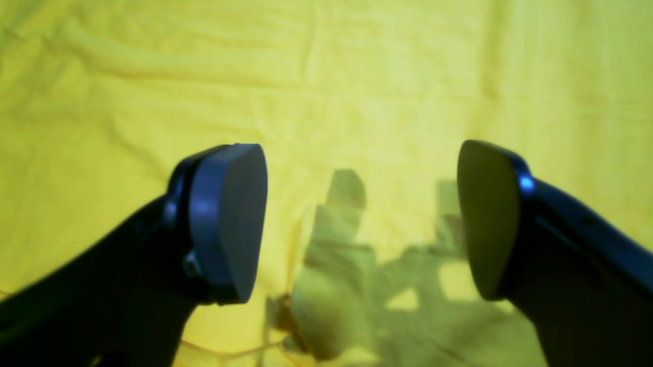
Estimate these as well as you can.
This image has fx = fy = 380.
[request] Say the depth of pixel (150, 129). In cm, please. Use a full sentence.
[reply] Pixel (150, 129) is at a depth of 25.7 cm.
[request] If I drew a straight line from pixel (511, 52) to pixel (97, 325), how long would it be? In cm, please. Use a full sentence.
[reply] Pixel (511, 52) and pixel (97, 325) sit about 24.7 cm from each other.
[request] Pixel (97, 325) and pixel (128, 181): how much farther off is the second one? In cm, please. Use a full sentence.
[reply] Behind pixel (97, 325), at a greater camera distance, sits pixel (128, 181), by 18.6 cm.
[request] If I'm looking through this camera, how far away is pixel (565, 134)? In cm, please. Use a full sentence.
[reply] The range from the camera to pixel (565, 134) is 20.6 cm.
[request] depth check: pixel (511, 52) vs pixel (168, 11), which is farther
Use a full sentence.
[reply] Of pixel (511, 52) and pixel (168, 11), the one farther from the camera is pixel (168, 11).
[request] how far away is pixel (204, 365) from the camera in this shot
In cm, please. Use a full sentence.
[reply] Looking through the camera, pixel (204, 365) is about 20.6 cm away.
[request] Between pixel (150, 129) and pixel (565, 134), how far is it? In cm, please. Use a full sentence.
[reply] A straight line from pixel (565, 134) to pixel (150, 129) would be 26.0 cm long.
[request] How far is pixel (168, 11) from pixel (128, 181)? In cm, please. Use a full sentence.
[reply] From pixel (168, 11) to pixel (128, 181) it is 12.7 cm.
